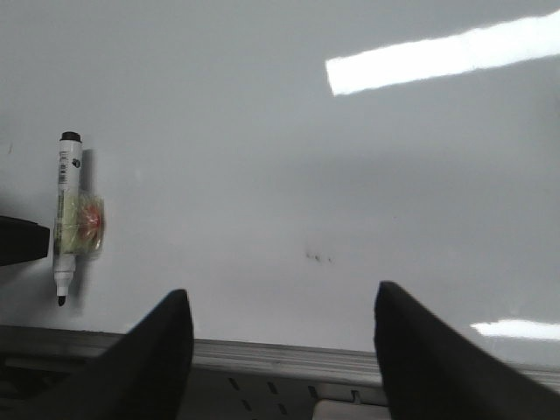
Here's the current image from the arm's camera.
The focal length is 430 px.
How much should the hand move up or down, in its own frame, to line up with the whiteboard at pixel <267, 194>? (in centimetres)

down: 3.1 centimetres

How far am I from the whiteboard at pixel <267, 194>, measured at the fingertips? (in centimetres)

18.9 centimetres

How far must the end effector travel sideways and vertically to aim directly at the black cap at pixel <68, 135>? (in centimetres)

left: 16.1 centimetres, then up: 0.2 centimetres

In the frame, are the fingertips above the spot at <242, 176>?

no

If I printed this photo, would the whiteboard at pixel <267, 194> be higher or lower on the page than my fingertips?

higher

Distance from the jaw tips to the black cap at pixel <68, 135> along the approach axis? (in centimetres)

23.0 centimetres

